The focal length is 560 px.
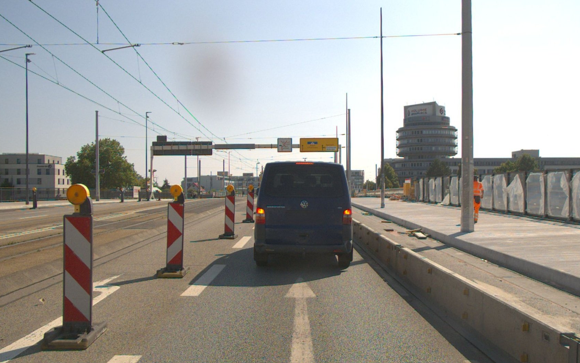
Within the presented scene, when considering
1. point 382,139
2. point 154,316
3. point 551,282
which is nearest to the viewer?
point 154,316

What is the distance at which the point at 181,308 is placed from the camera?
23.1 ft

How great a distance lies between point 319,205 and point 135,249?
5400 millimetres

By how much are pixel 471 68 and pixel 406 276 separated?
1002 cm

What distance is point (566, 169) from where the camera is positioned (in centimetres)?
2011

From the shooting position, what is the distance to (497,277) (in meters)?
9.63

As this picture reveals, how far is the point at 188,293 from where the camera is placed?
7.97 meters

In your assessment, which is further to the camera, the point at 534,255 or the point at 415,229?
the point at 415,229

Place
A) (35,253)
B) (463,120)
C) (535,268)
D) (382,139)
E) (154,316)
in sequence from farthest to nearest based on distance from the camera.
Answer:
(382,139) > (463,120) > (35,253) > (535,268) > (154,316)

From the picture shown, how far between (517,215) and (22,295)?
2003 centimetres

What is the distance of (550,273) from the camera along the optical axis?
975 centimetres

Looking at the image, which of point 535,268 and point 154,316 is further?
point 535,268

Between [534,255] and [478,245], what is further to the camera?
[478,245]

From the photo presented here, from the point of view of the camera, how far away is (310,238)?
9.93 metres

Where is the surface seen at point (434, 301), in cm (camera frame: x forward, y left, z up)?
(727, -191, -151)

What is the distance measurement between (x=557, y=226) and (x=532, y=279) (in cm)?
877

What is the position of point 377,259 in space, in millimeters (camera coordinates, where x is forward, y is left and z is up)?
(11795, -1878, -1587)

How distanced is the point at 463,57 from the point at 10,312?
570 inches

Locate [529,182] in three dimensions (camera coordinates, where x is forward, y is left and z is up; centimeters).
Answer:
(2335, -1022, -4)

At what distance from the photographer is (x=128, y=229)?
55.3 feet

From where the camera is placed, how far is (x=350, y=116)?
62558 mm

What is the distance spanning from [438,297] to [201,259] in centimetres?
586

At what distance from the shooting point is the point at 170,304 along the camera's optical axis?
7.23 metres
